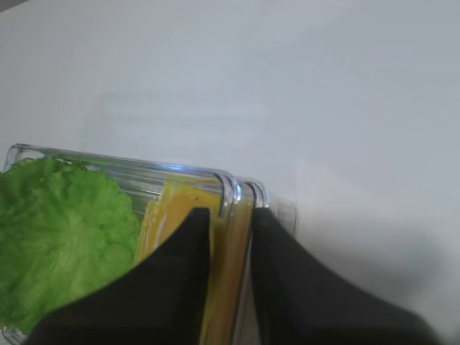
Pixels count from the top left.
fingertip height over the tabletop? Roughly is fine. About 3 inches
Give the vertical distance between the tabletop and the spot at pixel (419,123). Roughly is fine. About 0 inches
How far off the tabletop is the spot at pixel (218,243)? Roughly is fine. About 3 inches
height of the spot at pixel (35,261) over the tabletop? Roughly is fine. About 2 inches
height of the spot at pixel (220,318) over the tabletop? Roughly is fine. About 2 inches
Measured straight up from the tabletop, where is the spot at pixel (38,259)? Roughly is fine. About 2 inches
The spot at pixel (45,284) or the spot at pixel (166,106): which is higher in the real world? The spot at pixel (45,284)
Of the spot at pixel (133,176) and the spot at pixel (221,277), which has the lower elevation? The spot at pixel (133,176)
